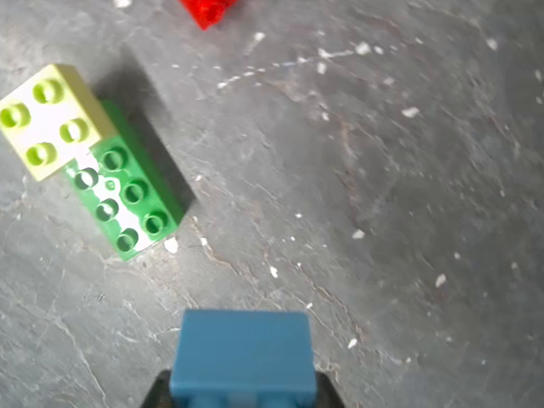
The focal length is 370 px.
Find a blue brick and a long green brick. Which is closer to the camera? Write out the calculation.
Blue brick: at (244, 371), depth ≈ 8.2 cm
Long green brick: at (131, 204), depth ≈ 16.6 cm
Comparison: 8.2 < 16.6
Closer to the camera: blue brick
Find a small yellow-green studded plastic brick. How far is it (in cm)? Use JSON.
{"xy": [51, 117], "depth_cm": 14.3}
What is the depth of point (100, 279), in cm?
19.9
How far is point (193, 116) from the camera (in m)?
0.180
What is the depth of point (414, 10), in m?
0.167
